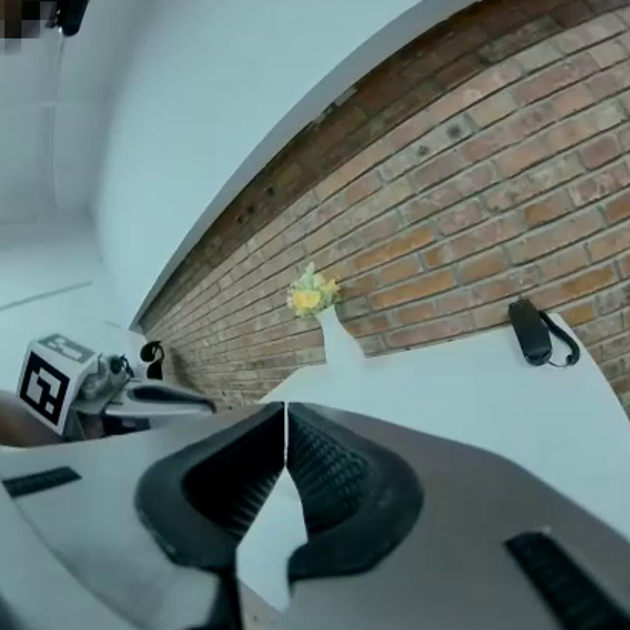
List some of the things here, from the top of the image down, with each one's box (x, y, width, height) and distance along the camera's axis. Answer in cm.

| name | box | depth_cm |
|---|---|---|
| yellow flower | [292, 289, 29, 24] | 53.8 |
| white vase | [317, 306, 49, 64] | 58.2 |

